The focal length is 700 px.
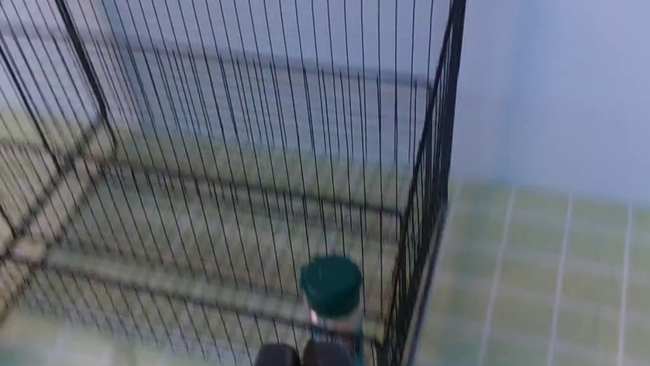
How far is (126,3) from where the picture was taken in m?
0.627

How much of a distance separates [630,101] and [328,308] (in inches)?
11.92

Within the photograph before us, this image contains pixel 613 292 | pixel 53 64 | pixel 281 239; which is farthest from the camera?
pixel 53 64

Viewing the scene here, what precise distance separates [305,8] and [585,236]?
296mm

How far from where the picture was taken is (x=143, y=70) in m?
0.677

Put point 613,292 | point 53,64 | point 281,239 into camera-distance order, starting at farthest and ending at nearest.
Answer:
1. point 53,64
2. point 281,239
3. point 613,292

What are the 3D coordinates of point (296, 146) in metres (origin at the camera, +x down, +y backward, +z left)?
(-0.035, -0.686, 0.028)

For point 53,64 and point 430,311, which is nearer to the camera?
point 430,311

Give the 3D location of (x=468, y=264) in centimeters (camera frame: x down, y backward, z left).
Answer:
(6.7, -58.3, -11.7)

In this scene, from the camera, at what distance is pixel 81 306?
0.584 meters

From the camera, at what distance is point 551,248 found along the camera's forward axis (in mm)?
585

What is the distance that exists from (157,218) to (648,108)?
422 mm

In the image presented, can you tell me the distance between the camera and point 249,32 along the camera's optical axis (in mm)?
617

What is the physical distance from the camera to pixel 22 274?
0.612m

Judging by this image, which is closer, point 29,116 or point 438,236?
point 438,236

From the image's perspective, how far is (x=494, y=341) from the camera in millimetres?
534

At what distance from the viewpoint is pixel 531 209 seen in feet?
2.014

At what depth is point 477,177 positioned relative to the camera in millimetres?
646

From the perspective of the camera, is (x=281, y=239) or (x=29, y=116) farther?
(x=29, y=116)

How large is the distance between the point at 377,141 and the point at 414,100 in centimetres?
5.8

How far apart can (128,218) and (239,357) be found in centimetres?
18.7

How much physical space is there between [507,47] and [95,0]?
1.187 ft

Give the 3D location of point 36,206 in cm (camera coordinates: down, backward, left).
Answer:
(2.2, -63.6, 26.8)
